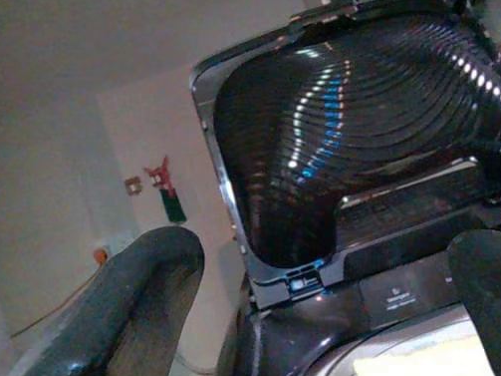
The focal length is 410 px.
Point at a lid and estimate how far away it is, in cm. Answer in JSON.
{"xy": [369, 131], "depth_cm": 59.3}
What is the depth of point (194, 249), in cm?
9.5
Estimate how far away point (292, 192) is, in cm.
58.4
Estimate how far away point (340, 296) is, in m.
0.586
